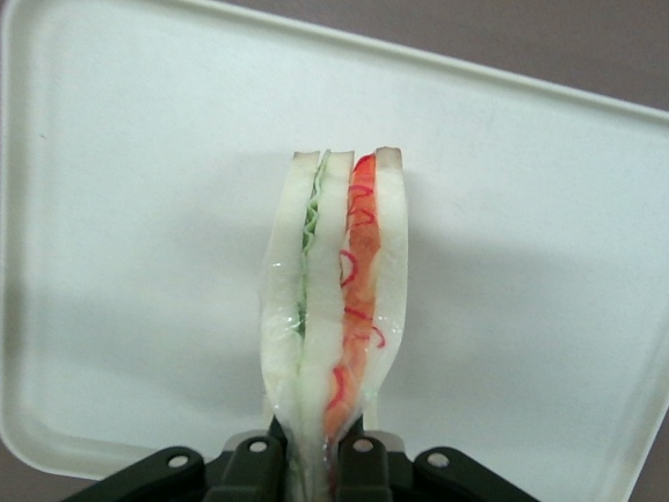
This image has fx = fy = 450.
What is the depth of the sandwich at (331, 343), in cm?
14.8
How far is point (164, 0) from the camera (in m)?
0.21
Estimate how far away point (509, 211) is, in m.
0.24
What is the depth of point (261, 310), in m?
0.15
